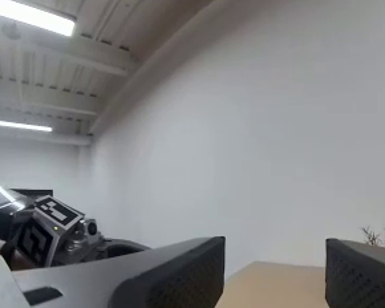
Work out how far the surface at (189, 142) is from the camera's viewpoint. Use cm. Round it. The camera is 162 cm from the surface at (189, 142).
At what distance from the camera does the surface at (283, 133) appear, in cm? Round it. Around 97 cm.
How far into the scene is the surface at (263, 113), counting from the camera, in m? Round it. Around 1.08 m.
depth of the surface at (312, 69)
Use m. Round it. 0.84 m from the camera.
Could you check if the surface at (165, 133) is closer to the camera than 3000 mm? Yes
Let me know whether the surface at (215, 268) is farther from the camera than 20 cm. No
